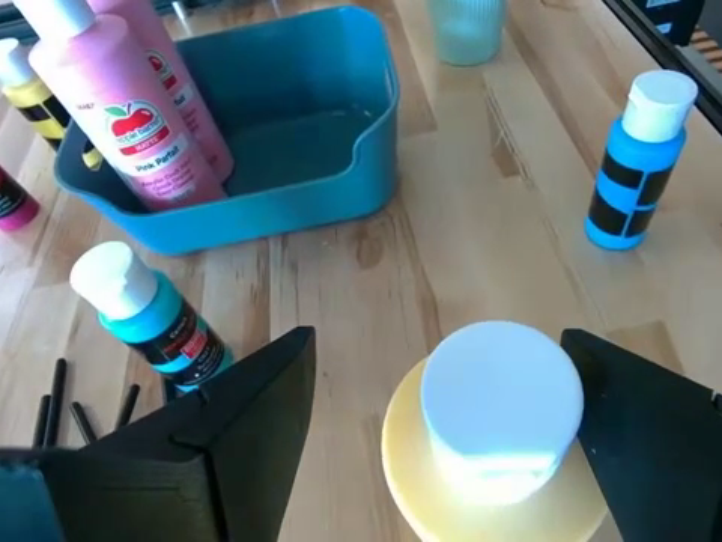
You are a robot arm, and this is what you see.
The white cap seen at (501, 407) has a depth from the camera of 0.08 m.
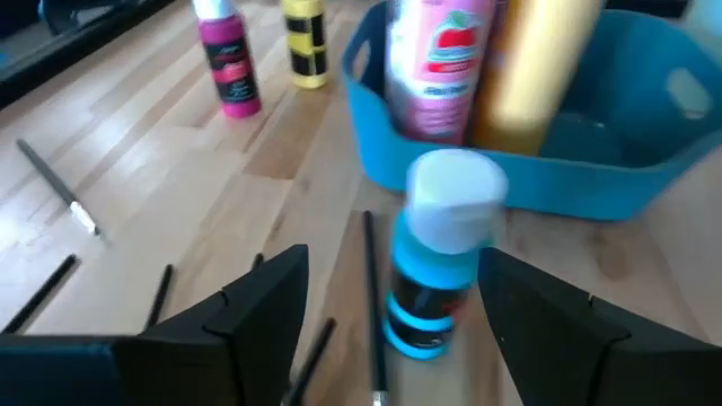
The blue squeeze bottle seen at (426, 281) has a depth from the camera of 0.12 m.
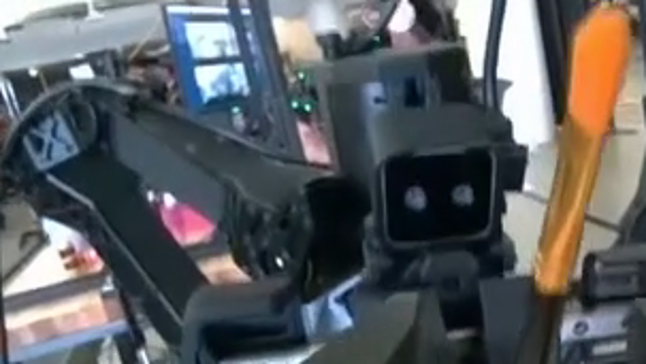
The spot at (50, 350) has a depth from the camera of 1.46 m.
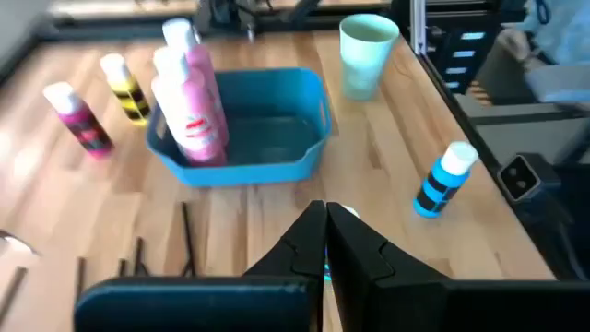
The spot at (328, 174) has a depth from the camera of 0.39 m.
